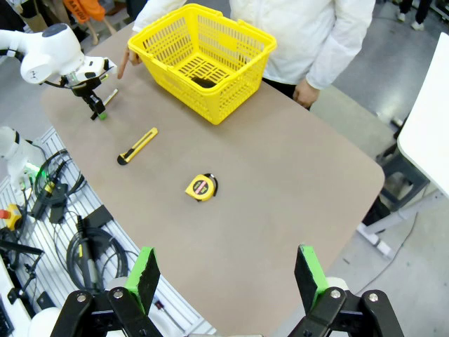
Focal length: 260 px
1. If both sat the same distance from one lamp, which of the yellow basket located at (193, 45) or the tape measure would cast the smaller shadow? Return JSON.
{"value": "the tape measure"}
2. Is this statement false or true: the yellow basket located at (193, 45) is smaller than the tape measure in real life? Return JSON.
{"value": "false"}
